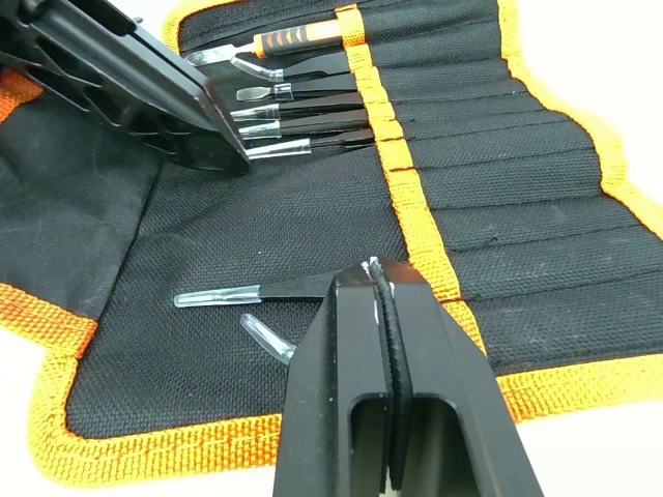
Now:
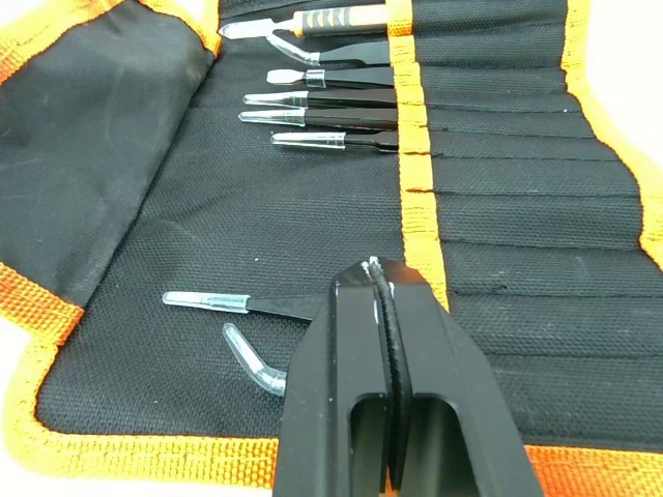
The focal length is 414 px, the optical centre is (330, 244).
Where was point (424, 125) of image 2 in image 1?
[393, 119]
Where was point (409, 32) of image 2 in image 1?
[363, 41]
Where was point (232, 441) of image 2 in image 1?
[275, 416]
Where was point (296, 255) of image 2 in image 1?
[298, 243]
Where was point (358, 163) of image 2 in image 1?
[339, 155]
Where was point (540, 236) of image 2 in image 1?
[516, 194]
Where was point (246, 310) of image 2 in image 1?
[259, 299]
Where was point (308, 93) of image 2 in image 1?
[279, 105]
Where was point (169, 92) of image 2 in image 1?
hidden
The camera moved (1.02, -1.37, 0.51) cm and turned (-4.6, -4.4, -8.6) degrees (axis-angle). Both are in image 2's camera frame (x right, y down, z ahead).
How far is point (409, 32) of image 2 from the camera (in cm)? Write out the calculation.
Match in image 1: (363, 41)
Lens distortion: small
With the camera's turn undone = (363, 41) rotated by (4.6, 4.4, 8.6) degrees = (432, 5)
Shift in y = 5 - 32 = -27 px
Pixels from centre = 5 - 244 = -239 px
Depth = (focal length * move down - pixels from centre * move ahead) / shift = (414 * (-1.37) - (-239) * 0.51) / (-27) = (-567.18 - (-121.89)) / (-27) = -445.29 / (-27) = 16.5 cm
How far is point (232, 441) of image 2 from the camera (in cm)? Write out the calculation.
Match in image 1: (275, 416)
Lens distortion: small
With the camera's turn undone = (275, 416) rotated by (4.6, 4.4, 8.6) degrees = (286, 370)
Shift in y = 370 - 441 = -71 px
Pixels from centre = 370 - 244 = 126 px
Depth = (focal length * move down - pixels from centre * move ahead) / shift = (414 * (-1.37) - 126 * 0.51) / (-71) = (-567.18 - 64.26) / (-71) = -631.44 / (-71) = 8.9 cm
